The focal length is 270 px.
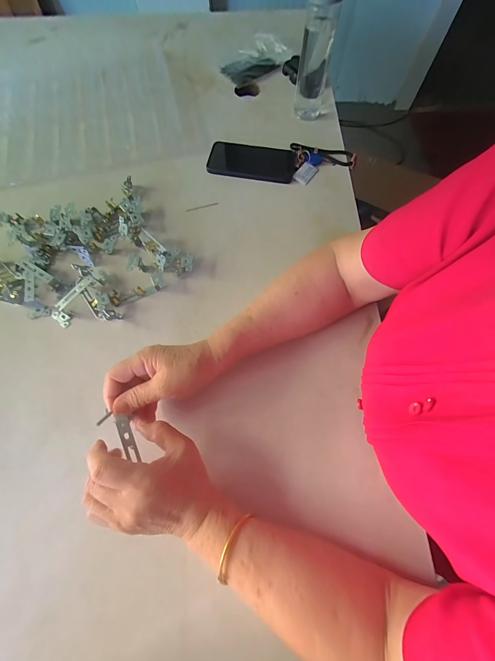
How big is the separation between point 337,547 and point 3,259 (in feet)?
2.125

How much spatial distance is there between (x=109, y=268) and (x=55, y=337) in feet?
0.446

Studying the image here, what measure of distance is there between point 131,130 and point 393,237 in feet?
1.876

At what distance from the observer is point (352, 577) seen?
273 mm

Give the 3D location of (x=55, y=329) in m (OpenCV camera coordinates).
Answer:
(-0.297, -0.001, 0.417)

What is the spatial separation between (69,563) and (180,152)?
68.2 cm

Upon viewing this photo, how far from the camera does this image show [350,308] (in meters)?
0.402

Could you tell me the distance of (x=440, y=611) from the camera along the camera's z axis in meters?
0.208

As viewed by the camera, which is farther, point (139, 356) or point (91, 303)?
point (91, 303)

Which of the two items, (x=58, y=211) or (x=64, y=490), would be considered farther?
(x=58, y=211)

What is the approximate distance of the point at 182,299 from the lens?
43.0 centimetres

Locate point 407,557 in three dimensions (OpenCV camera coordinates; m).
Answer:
(0.179, 0.254, 0.303)

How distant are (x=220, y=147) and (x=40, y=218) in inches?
14.17

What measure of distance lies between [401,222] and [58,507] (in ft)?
1.696

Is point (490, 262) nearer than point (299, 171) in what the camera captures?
Yes

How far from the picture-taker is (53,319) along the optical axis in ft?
1.380

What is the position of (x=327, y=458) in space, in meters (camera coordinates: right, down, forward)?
(0.105, 0.166, 0.353)

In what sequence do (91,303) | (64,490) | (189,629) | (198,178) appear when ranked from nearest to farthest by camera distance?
1. (189,629)
2. (64,490)
3. (91,303)
4. (198,178)

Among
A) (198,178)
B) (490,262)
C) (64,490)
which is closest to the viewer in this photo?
(490,262)

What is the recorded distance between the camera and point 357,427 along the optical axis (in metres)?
0.361

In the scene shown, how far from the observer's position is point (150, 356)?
319 millimetres

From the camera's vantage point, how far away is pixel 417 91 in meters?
1.742

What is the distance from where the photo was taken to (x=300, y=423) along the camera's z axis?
366 mm
